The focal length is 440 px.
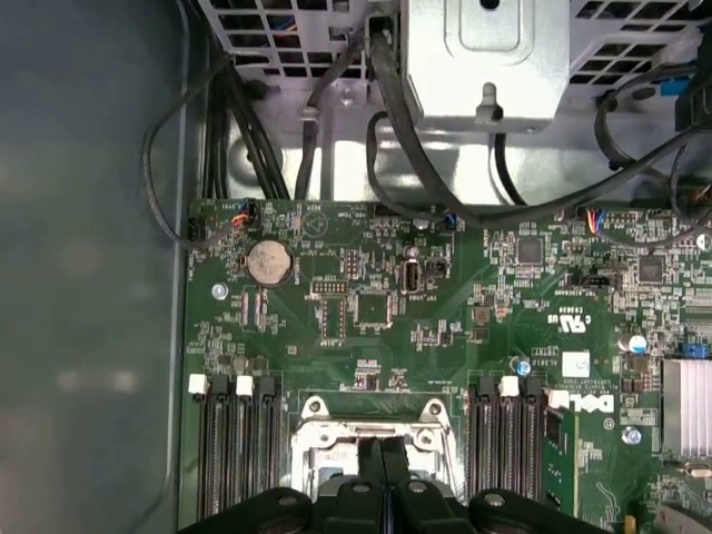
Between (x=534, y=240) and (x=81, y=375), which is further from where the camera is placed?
(x=534, y=240)

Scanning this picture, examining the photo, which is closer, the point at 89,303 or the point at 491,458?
the point at 89,303

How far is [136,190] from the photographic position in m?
0.167

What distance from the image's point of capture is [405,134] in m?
0.144

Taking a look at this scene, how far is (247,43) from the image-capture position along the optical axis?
0.628 feet

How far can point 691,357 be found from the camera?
20.4 cm

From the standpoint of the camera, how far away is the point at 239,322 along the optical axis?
210mm

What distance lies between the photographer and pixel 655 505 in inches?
8.12

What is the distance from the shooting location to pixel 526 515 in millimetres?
100

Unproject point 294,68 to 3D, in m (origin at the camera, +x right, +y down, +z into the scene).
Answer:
(-0.029, -0.099, 0.212)

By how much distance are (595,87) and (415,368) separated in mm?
169

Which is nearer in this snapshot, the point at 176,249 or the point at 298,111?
the point at 176,249

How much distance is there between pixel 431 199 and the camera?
21.9 cm

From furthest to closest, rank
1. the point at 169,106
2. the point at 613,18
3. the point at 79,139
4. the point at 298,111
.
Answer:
the point at 298,111 → the point at 169,106 → the point at 613,18 → the point at 79,139

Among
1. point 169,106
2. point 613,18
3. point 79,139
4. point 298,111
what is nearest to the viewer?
point 79,139

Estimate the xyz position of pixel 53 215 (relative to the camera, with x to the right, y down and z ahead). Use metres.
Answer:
(-0.084, -0.016, 0.122)

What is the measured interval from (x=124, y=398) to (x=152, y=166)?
92mm

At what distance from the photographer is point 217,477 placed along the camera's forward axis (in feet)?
0.670

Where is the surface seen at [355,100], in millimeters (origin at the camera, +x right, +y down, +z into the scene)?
(0, -89, 227)

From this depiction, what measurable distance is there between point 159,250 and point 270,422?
0.303 feet

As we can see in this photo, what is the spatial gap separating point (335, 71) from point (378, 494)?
180 millimetres

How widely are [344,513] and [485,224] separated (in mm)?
140

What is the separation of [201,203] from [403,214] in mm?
97
